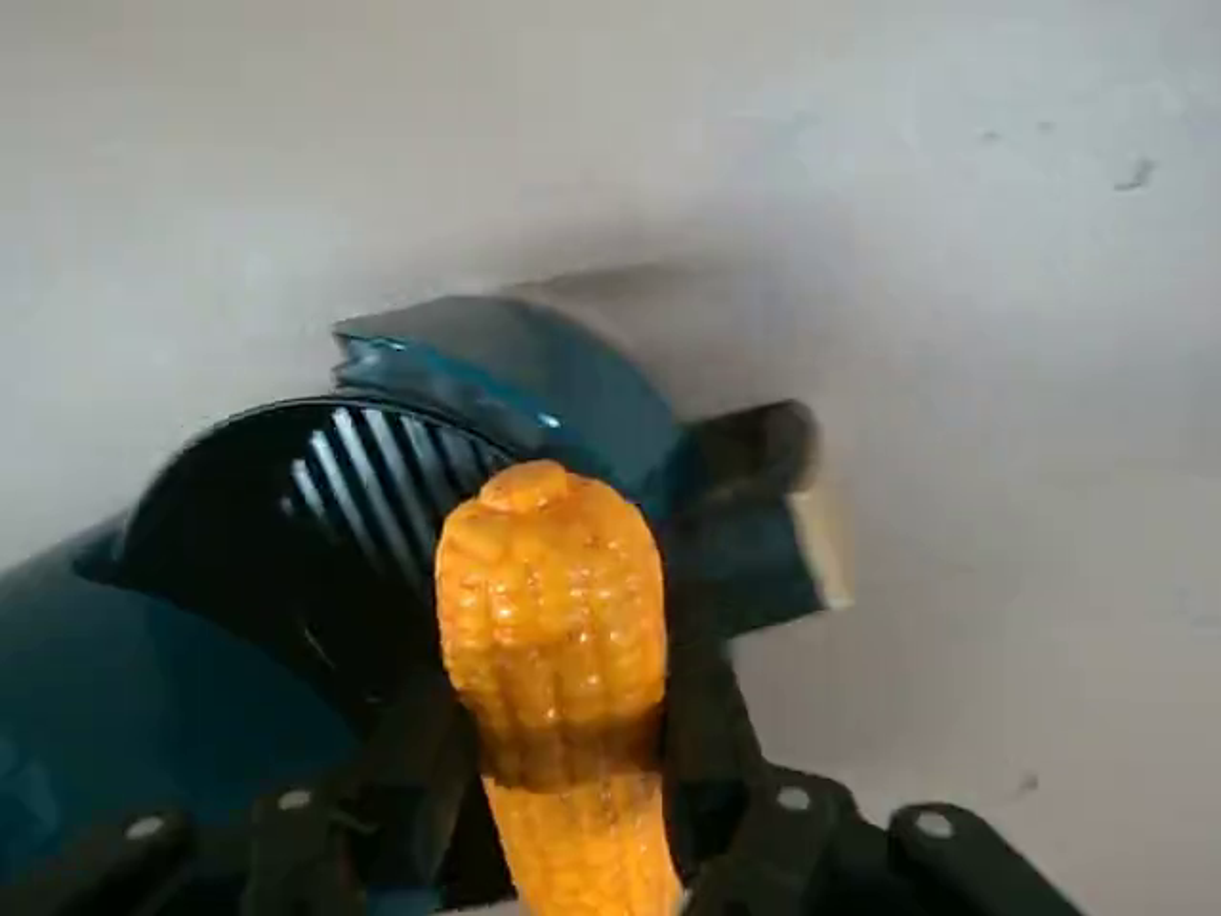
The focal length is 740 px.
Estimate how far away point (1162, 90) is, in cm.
24.9
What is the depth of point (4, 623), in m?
0.208
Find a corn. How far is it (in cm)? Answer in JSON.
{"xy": [556, 630], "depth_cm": 11.9}
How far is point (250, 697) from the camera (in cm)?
21.4
